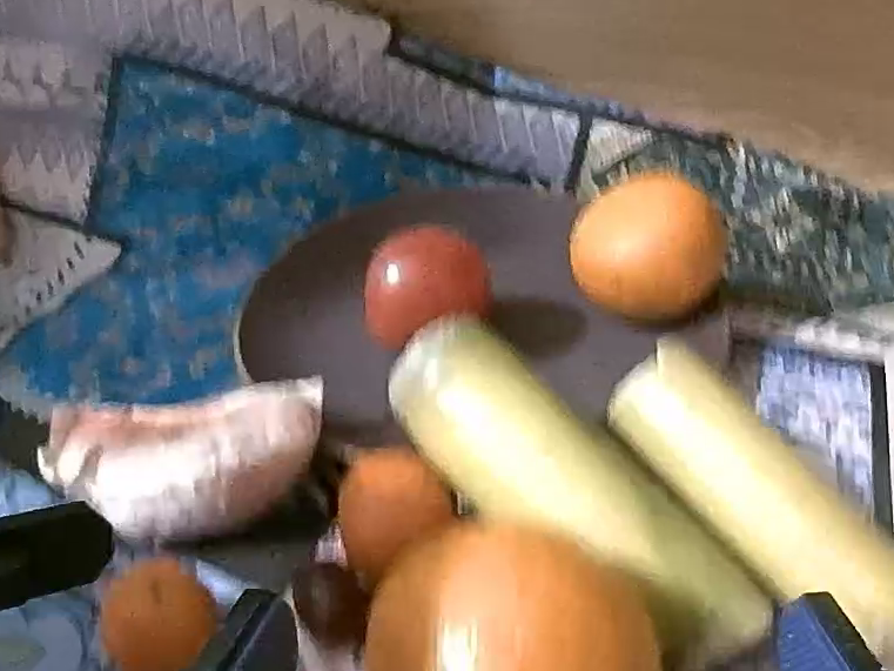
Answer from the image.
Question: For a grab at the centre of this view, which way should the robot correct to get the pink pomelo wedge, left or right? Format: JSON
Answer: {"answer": "left"}

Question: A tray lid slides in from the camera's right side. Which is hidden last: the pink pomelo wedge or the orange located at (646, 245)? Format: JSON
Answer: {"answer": "the pink pomelo wedge"}

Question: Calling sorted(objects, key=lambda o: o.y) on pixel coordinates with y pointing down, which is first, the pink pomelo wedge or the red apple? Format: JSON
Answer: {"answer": "the red apple"}

